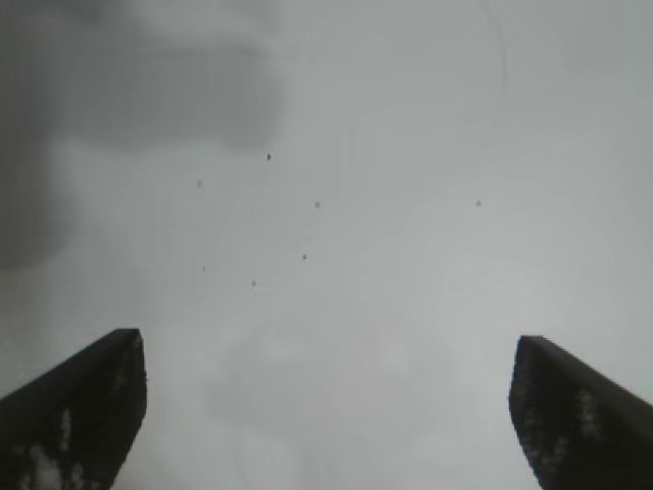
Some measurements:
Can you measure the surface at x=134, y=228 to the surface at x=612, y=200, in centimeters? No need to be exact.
30
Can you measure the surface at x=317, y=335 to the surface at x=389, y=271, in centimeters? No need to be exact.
6
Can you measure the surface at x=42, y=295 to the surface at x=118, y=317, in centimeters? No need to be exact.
5
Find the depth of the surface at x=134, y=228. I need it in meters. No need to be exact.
0.34
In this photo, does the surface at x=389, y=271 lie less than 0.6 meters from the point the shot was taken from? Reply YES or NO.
YES
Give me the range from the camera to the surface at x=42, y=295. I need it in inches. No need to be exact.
14
